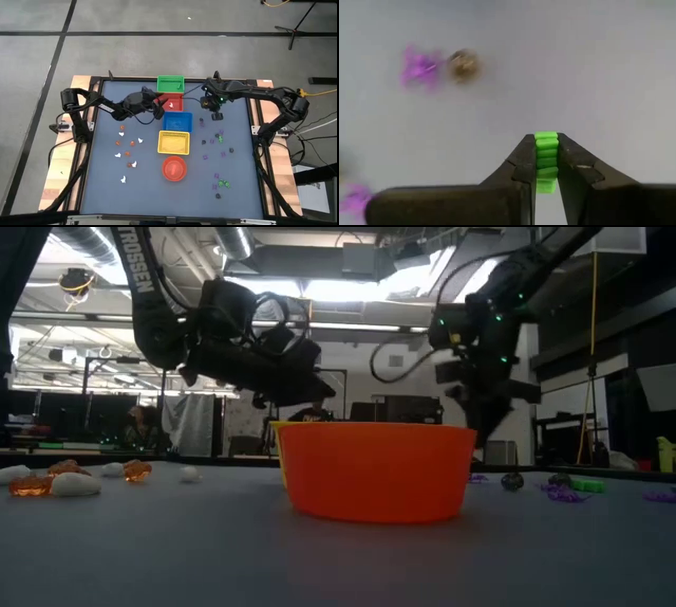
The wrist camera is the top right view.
Query: Are my fingertips within 4 cm of the small ribbed bright-green plastic trinket @ (545, 161)? Return a boolean.
Result: True
